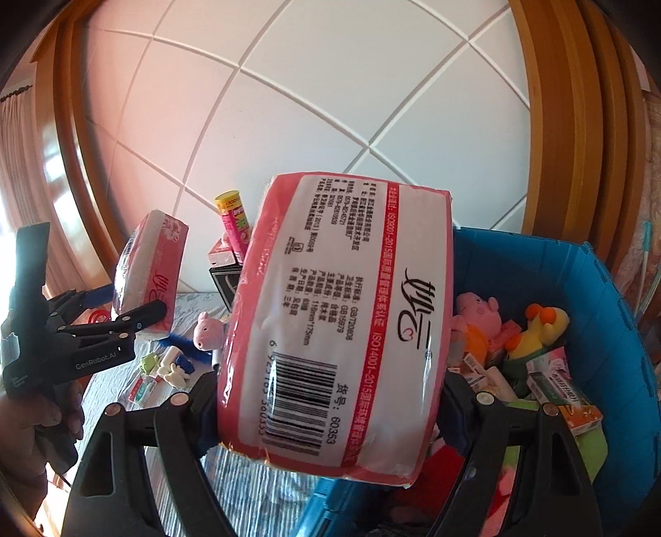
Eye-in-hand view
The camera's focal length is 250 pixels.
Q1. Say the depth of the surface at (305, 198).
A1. 0.098 m

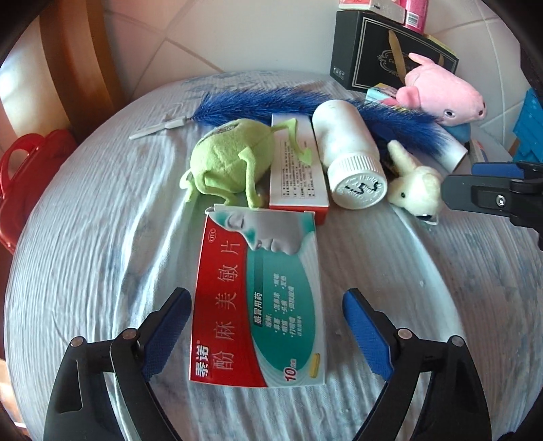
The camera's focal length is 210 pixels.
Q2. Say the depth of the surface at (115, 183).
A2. 0.186 m

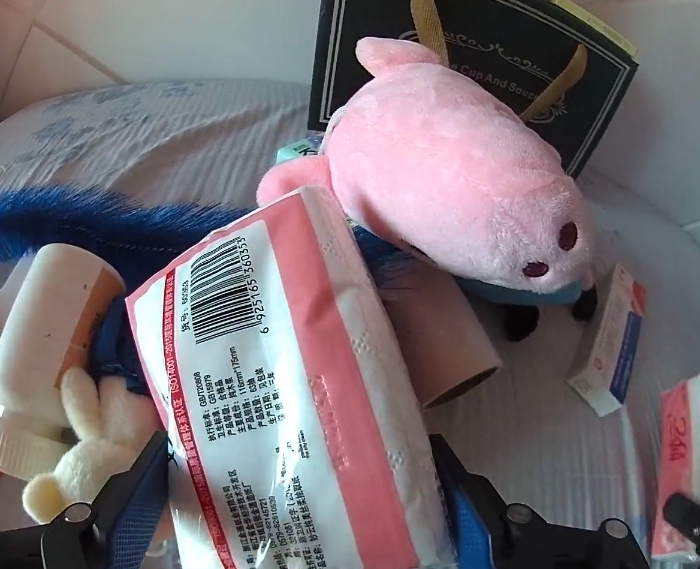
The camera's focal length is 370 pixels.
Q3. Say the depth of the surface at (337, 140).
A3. 0.131 m

